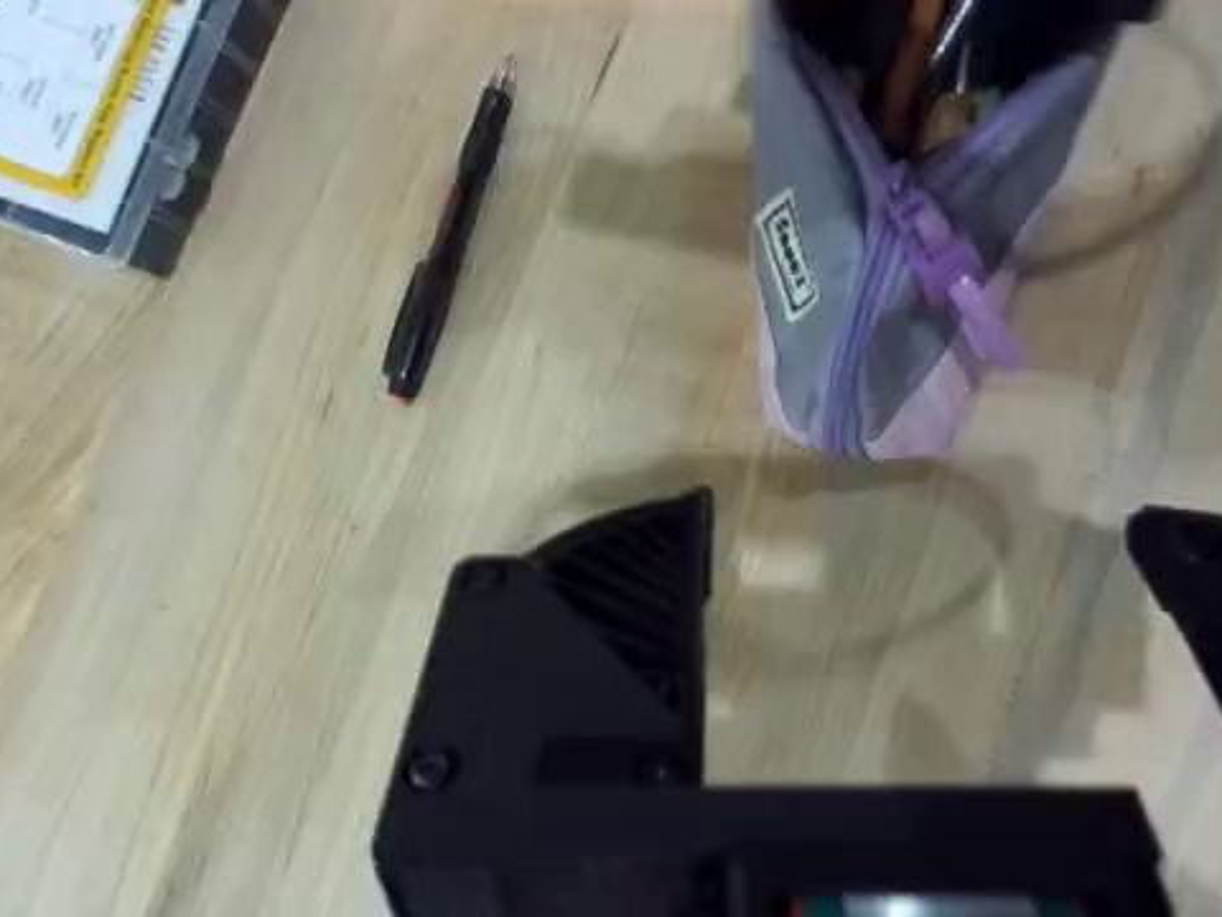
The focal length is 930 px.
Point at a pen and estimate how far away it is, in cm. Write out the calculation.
Pixel: (423, 314)
Edge pixels: (396, 396), (509, 57)
Size in the image = √((509 − 396)² + (396 − 57)²) = 357 px
Physical size ≈ 14.5 cm
Distance from the camera = focal length × physical size / size in the image = 930 × 14.5 / 357 = 37.8 cm
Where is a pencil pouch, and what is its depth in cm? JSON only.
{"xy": [887, 238], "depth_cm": 27.1}
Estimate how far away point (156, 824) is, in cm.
35.8
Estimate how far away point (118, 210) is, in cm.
34.6
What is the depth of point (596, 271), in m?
0.36
